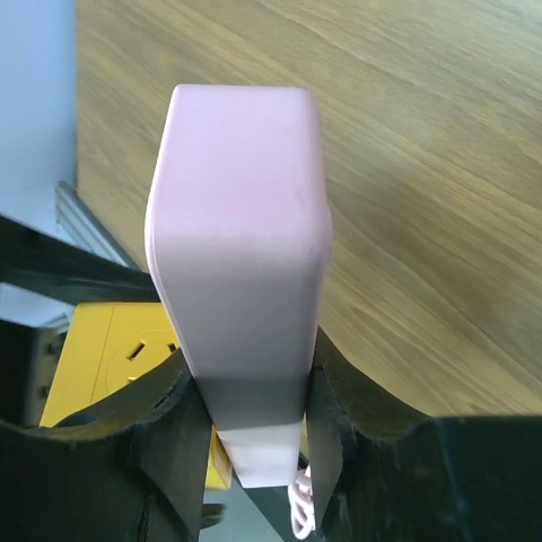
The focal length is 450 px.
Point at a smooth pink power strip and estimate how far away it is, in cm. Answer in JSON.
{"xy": [237, 234], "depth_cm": 6.9}
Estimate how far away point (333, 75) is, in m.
0.270
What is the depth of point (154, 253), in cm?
7.1
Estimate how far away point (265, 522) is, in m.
0.516
